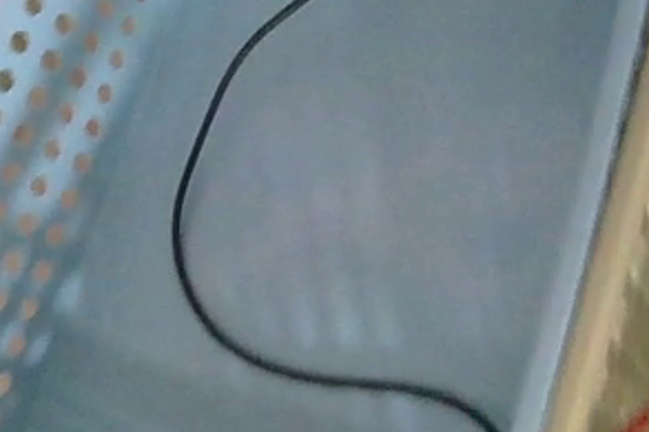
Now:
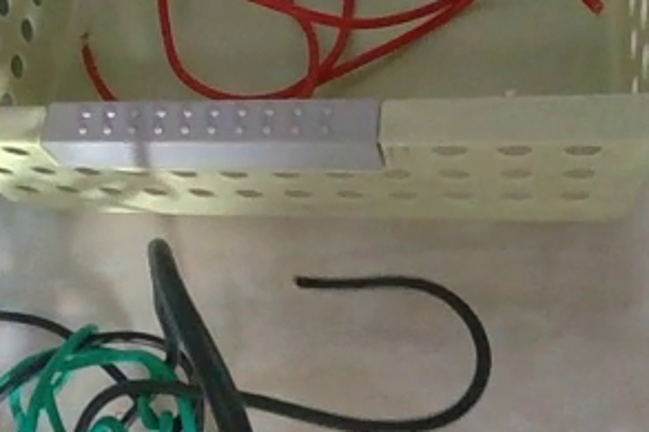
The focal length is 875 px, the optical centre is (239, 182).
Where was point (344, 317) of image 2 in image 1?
out of view
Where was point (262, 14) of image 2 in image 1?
out of view
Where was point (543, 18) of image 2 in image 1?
out of view
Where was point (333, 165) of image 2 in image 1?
out of view
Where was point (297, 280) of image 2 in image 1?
out of view
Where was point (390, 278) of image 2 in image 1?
out of view
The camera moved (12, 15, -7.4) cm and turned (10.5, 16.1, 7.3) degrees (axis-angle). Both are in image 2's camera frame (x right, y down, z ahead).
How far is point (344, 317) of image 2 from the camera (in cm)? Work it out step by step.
Match in image 1: out of view, so can't triangulate
Depth ≈ 25.2 cm
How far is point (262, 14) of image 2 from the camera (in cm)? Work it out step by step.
Match in image 1: out of view, so can't triangulate
Depth ≈ 30.1 cm
